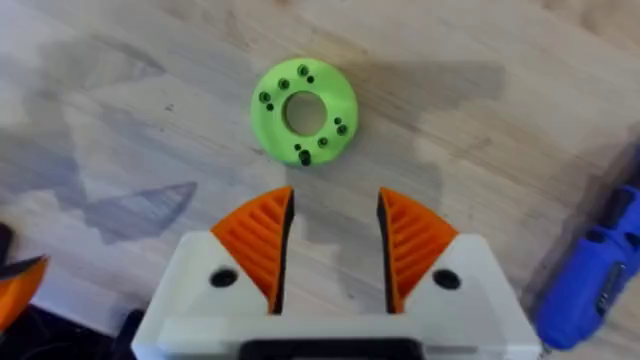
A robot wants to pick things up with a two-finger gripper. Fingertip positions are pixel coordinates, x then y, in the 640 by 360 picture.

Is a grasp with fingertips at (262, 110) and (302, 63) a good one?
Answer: No

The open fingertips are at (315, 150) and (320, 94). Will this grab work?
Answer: No

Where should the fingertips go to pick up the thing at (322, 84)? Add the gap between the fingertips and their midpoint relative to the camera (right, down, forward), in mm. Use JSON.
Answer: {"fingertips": [[260, 64], [303, 110]], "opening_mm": 53, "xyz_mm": [-36, -75, 314]}

